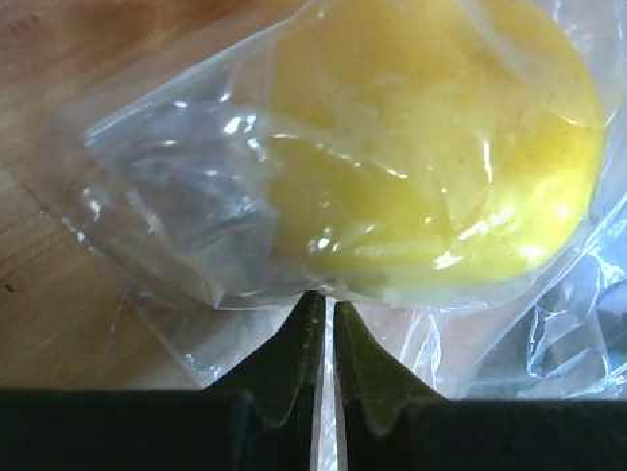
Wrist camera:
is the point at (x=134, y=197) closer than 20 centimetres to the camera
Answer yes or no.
Yes.
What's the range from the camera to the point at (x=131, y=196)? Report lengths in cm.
About 10.2 centimetres.
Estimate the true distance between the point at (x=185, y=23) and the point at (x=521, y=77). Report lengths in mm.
About 67 millimetres.
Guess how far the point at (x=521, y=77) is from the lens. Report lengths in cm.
About 10.3 centimetres.
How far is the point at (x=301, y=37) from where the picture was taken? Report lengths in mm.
About 99 millimetres.
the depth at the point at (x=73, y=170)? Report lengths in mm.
About 94 millimetres.
